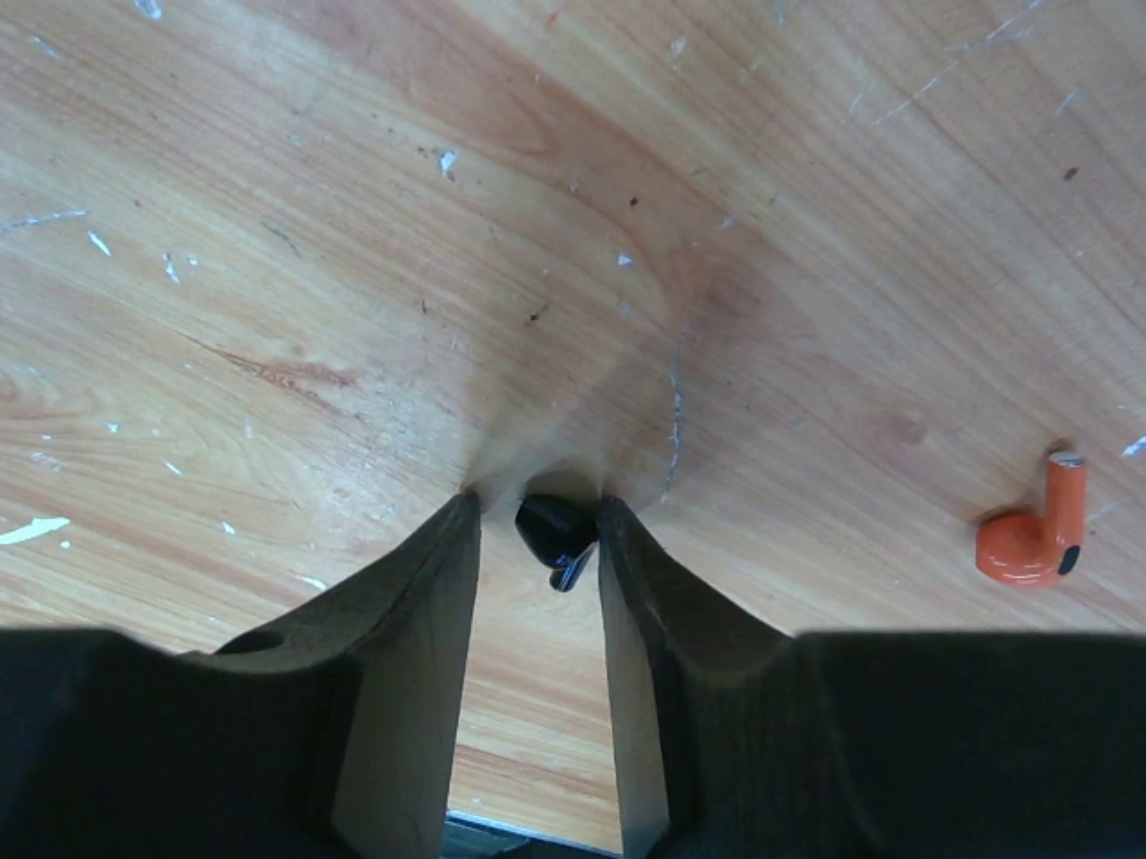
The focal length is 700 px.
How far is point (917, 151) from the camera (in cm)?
9.2
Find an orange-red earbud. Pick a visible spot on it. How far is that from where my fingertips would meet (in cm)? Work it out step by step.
Where the fingertips would meet: at (537, 516), depth ≈ 14.9 cm
Orange-red earbud: at (1025, 550), depth ≈ 13.7 cm
Ahead = object depth - fingertip depth = 13.7 - 14.9 = -1.2 cm
Right of the fingertips ≈ 9.8 cm
Down from the fingertips ≈ 0.5 cm
Distance = √(ahead² + right² + down²) = √((-1.2)² + 9.8² + 0.5²) = 9.9 cm
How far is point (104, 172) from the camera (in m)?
0.10
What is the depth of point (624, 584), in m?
0.10
